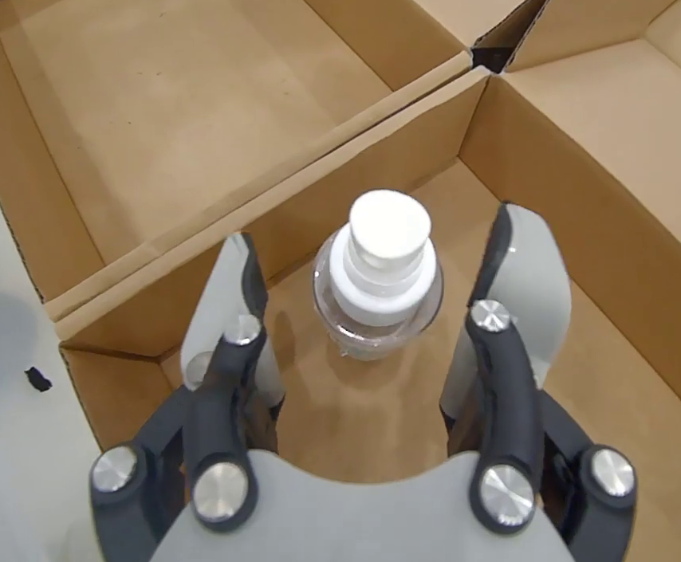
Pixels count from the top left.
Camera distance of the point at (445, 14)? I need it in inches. About 7.0in.
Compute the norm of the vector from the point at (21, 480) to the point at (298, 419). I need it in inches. About 4.3in.
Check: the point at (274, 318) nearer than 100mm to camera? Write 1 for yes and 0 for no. 0
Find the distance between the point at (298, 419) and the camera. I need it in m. About 0.197m.
